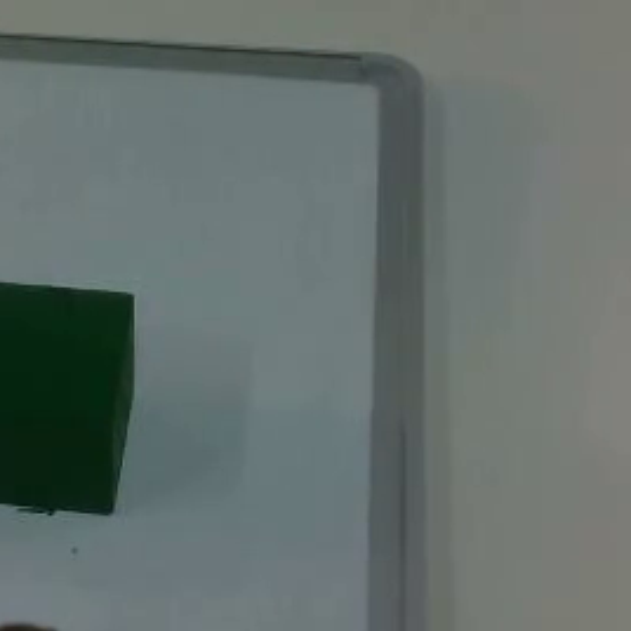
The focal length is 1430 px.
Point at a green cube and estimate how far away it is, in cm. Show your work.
Location: (41, 373)
Edge pixels: (26, 508), (48, 288)
Apparent size = √((48 − 26)² + (508 − 288)²) = 221 px
Actual size ≈ 6.6 cm
Distance = focal length × actual size ÷ apparent size = 1430 × 6.6 ÷ 221 = 42.7 cm
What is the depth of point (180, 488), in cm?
43.5
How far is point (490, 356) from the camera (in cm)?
46.7
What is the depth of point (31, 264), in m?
0.501
